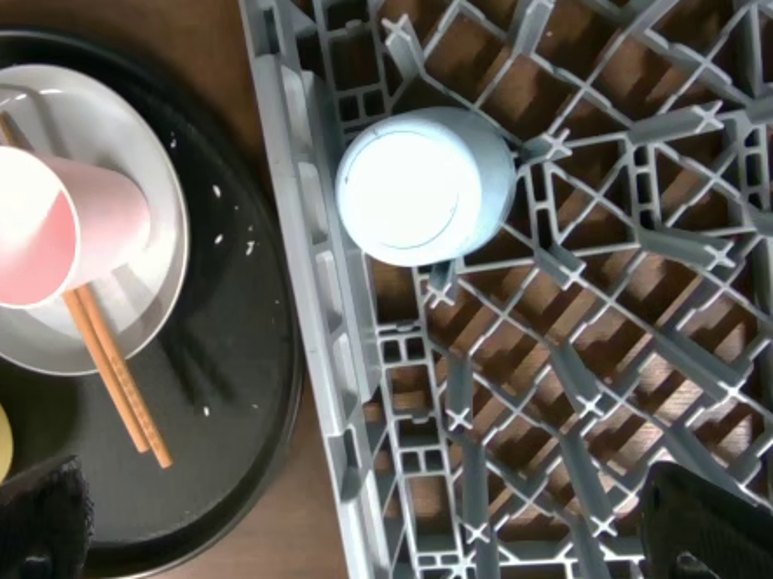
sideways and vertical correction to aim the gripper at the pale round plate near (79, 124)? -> Left: 17.0 centimeters; up: 1.6 centimeters
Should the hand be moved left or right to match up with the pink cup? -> Left
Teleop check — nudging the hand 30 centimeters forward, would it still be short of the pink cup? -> Nope
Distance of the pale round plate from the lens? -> 34.2 centimeters
